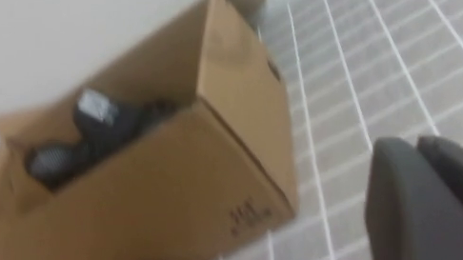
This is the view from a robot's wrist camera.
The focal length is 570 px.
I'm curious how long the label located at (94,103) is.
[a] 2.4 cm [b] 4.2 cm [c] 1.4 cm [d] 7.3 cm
b
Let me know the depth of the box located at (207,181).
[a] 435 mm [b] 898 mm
a
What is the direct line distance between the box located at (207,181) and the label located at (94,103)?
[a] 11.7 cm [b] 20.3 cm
b
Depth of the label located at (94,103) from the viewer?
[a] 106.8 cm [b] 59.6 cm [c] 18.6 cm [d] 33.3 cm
b
